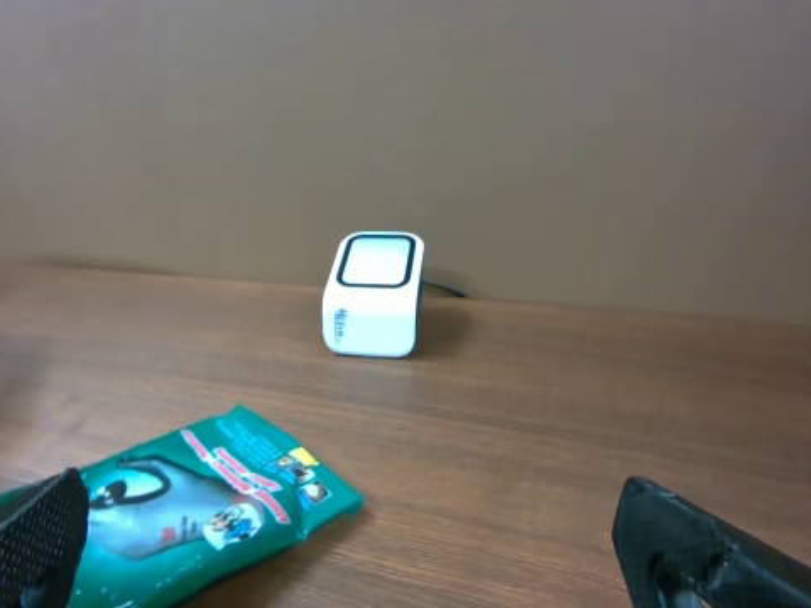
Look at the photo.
> Ignoring the half of the frame that the green pouch is missing from, which half remains to look at, right or left?
a. left
b. right
a.
> After mirroring the image left-to-right, on which side of the gripper, right or left, would the green pouch sit?
a. left
b. right
b.
> Were both items moved onto the same ray from the camera without changing their distances, which would be the occluder, the green pouch or the white scanner?
a. the white scanner
b. the green pouch
b.
> Assuming the green pouch and the white scanner were identical in real size, which would cover more pixels, the green pouch or the white scanner?
a. the white scanner
b. the green pouch
b.
